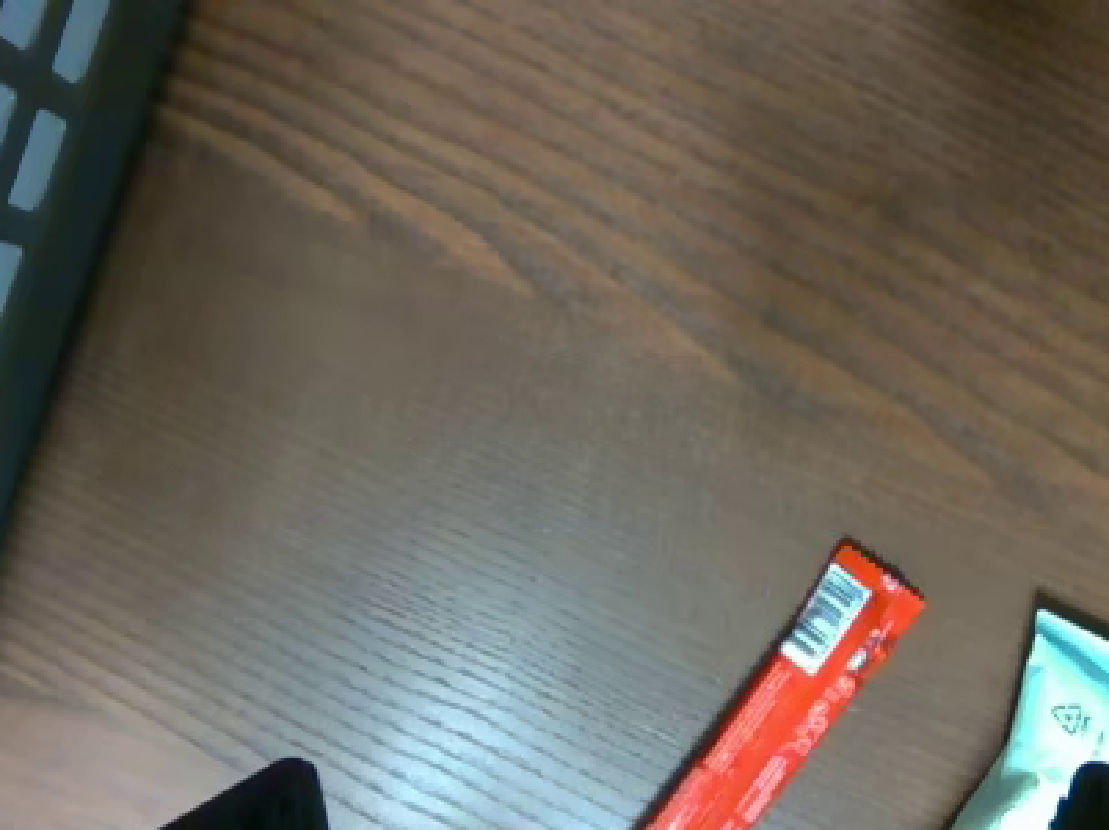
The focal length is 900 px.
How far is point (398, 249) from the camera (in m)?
0.287
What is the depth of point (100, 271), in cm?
28.8
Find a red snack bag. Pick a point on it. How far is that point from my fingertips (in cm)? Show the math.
Where the fingertips would meet: at (673, 815), depth ≈ 9.5 cm
Red snack bag: at (862, 608), depth ≈ 28.4 cm
Ahead = object depth - fingertip depth = 28.4 - 9.5 = 18.9 cm
Right of the fingertips ≈ 5.8 cm
Down from the fingertips ≈ 0.1 cm
Distance = √(ahead² + right² + down²) = √(18.9² + 5.8² + 0.1²) = 19.8 cm
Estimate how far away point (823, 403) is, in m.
0.289
